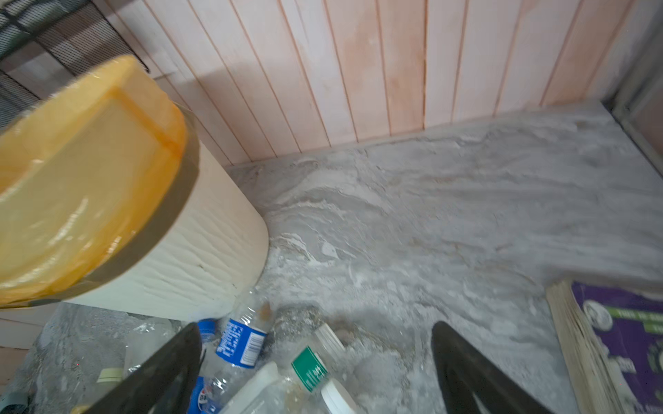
To come at the bottle at (249,322) from its side facing away from the gripper, should you approach it from its right or left, in the camera's view?
=> left
If the gripper moved a little to the left in this view, would it get closer to the bottle at (249,322)?
=> yes
